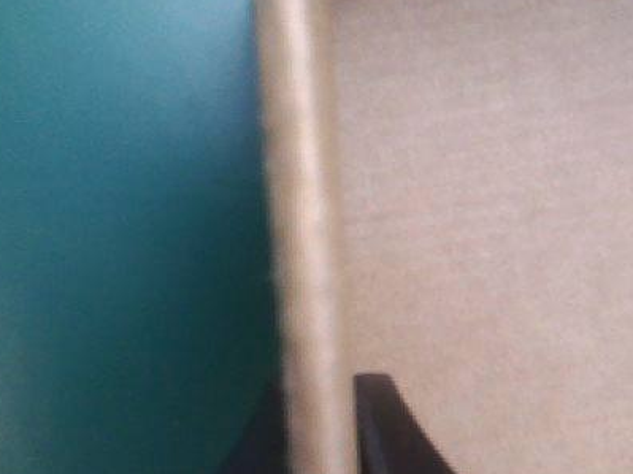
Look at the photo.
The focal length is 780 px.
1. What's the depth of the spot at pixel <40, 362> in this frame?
0.163 meters.
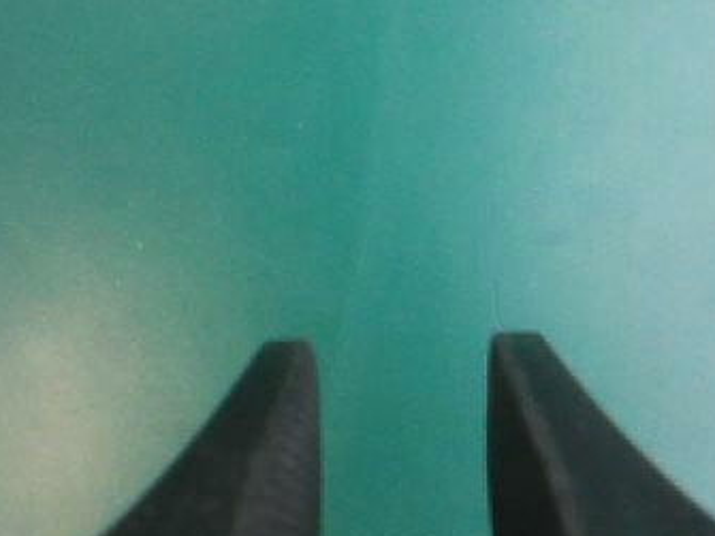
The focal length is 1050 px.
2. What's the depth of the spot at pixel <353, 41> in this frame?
0.268 meters.
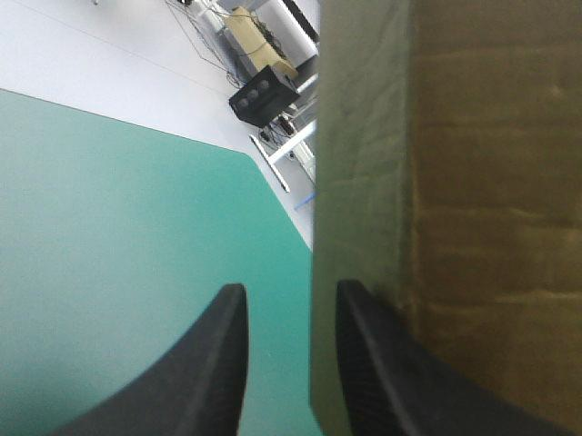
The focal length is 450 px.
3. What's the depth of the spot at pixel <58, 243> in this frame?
0.422 meters.
